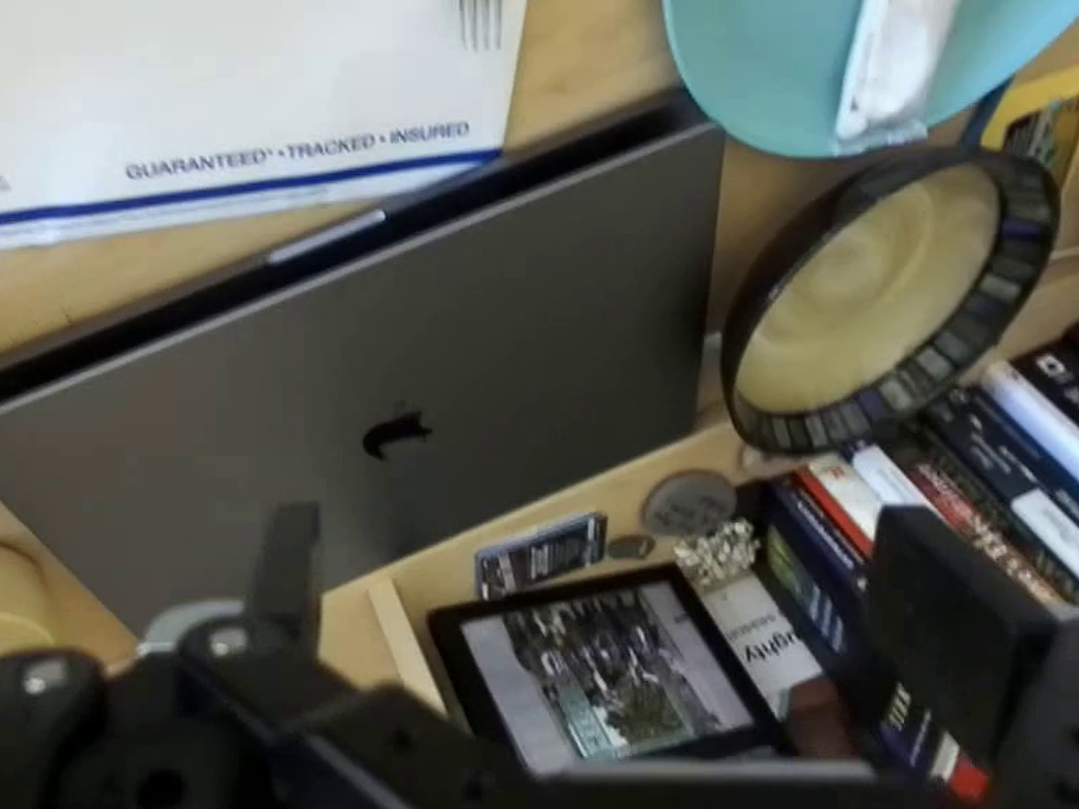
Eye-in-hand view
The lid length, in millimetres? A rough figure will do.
368 mm
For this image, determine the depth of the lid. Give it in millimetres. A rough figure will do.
493 mm
